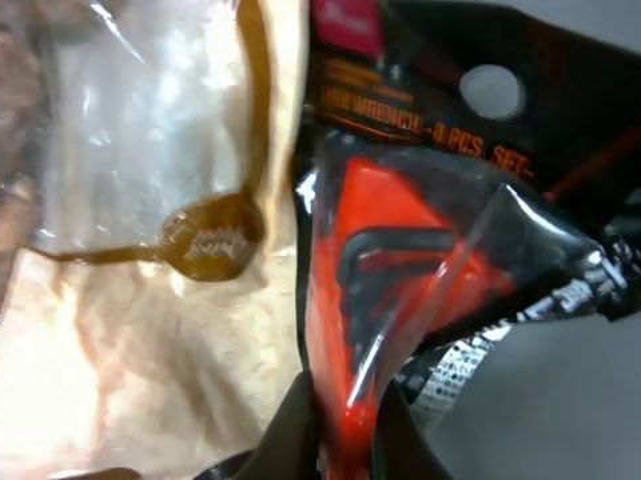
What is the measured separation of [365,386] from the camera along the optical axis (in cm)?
7.9

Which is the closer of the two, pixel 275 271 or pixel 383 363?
pixel 383 363

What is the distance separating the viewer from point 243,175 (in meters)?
0.09

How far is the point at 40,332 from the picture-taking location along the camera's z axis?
3.30 inches

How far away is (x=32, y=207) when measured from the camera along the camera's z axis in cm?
8.2

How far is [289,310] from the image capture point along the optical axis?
0.10 metres

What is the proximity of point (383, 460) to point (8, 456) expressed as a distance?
78 millimetres

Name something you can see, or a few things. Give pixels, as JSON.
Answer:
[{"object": "clear bag", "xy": [147, 254]}, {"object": "red-and-black pack", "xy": [445, 254]}]

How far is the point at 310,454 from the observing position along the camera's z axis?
0.233 feet

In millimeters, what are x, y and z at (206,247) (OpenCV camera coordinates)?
(-23, 2, 91)

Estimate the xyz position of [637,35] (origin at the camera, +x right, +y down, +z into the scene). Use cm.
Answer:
(7.9, -5.1, 10.2)

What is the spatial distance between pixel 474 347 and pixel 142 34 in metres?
0.10

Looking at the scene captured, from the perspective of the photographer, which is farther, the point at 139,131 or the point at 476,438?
the point at 476,438

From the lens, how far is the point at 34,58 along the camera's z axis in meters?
0.08

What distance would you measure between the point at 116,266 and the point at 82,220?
0.01 metres

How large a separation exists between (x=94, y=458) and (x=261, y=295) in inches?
1.86

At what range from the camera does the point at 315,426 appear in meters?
0.08
